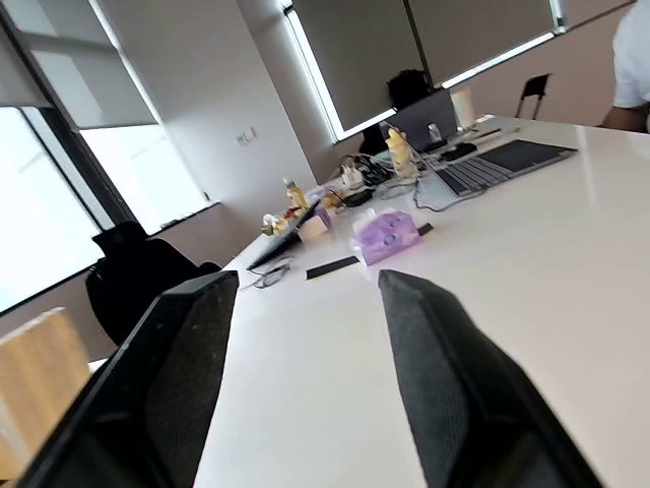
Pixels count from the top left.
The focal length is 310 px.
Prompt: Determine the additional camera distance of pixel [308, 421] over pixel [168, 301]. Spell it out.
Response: twenty-five centimetres

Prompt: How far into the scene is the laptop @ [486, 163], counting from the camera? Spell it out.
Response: eighty-three centimetres

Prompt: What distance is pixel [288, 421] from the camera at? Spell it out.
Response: thirty-four centimetres

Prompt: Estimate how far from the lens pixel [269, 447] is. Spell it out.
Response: thirty-two centimetres

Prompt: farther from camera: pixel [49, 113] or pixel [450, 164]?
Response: pixel [49, 113]

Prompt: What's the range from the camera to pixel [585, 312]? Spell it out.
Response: twenty-nine centimetres

